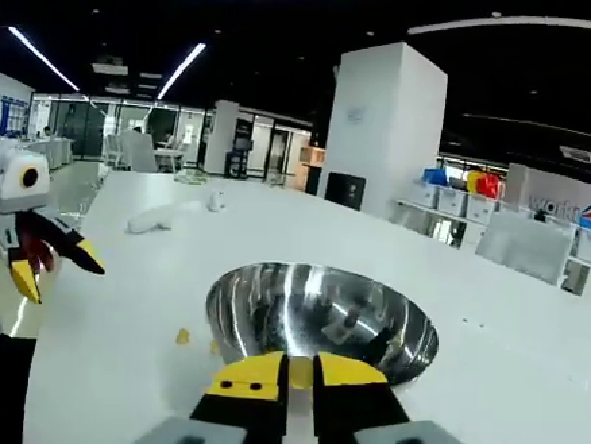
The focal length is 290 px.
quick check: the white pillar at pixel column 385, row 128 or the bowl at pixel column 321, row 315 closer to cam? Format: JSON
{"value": "bowl"}
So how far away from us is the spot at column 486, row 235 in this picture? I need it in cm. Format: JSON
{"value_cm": 116.6}
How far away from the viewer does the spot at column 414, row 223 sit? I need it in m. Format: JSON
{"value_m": 2.968}
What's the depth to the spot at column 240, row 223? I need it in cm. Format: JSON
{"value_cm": 82.2}
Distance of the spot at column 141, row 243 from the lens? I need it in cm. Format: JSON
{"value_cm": 52.5}
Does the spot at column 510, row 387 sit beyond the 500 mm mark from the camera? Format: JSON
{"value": false}
